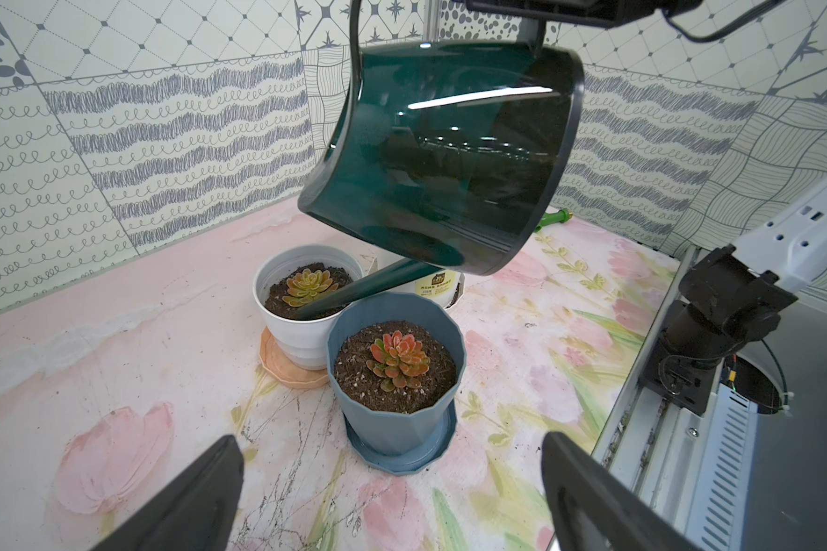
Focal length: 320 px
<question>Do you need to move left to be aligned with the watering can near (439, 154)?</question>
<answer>No.</answer>
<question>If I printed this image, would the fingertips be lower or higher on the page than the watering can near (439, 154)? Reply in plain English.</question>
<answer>The fingertips are lower in the image.</answer>
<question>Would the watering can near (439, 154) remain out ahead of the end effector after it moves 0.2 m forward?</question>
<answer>No.</answer>
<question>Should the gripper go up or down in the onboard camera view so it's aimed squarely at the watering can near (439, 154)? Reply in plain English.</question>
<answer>From the wrist cam's viewpoint, getting the tool on the watering can near (439, 154) means going up.</answer>
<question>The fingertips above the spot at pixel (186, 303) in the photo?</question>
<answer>No.</answer>
